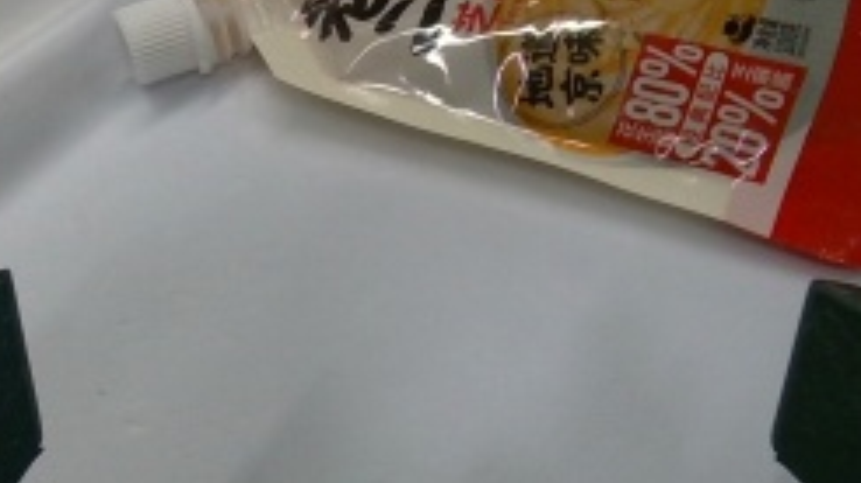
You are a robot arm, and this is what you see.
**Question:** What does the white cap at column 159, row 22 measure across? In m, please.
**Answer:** about 0.017 meters

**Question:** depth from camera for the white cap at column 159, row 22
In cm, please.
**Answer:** about 16.7 centimeters

